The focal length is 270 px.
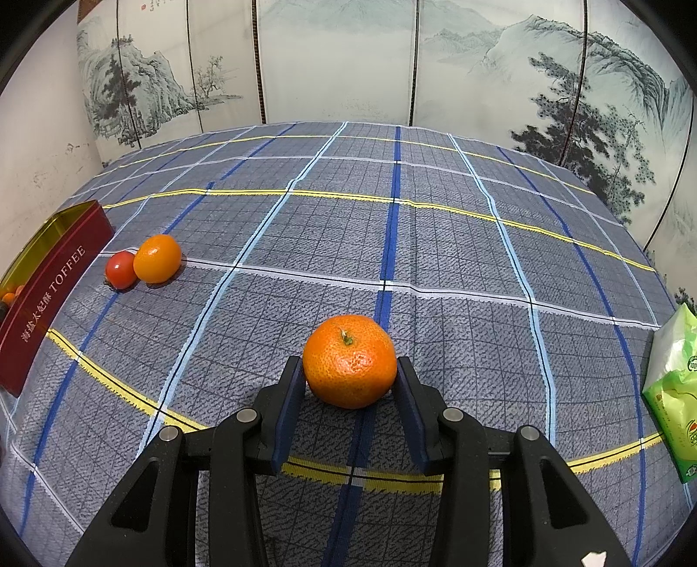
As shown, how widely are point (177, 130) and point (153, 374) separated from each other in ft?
4.599

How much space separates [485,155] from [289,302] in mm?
412

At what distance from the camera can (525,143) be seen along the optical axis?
56.2cm

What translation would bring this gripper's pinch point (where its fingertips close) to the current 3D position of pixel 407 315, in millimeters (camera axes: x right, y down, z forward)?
(34, -26, 18)

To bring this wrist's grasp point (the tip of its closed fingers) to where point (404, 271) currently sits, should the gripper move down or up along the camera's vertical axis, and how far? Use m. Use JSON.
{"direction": "up", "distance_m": 0.052}

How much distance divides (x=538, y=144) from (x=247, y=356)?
87.9cm

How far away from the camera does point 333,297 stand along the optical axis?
0.156 m

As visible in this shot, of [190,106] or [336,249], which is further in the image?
[190,106]

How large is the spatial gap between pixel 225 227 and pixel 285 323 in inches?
4.78

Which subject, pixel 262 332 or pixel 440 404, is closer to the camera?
pixel 440 404

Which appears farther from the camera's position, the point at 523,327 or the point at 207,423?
the point at 523,327

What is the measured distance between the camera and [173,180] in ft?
0.993

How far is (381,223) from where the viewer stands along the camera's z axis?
207 mm

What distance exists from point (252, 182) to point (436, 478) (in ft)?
0.996

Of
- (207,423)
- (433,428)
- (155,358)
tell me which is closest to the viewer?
(433,428)

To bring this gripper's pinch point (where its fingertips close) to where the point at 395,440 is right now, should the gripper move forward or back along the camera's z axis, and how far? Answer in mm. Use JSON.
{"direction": "back", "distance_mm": 28}

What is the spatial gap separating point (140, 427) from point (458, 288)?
0.675 ft

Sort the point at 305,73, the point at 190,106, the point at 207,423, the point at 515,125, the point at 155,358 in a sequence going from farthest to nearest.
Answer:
1. the point at 190,106
2. the point at 305,73
3. the point at 515,125
4. the point at 155,358
5. the point at 207,423

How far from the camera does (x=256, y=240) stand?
0.639 feet

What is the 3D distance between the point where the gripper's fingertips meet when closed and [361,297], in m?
0.045

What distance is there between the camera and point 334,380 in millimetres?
96

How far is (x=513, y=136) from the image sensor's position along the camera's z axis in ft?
1.866

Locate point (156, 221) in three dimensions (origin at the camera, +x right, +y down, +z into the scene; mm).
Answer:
(-205, -81, 228)

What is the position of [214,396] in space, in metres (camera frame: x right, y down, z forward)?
(-0.065, 0.050, 0.115)

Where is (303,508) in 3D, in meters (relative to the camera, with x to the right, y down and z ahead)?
(-0.017, 0.086, 0.082)

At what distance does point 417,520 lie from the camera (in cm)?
7.7

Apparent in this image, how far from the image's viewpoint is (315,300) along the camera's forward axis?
15.5cm
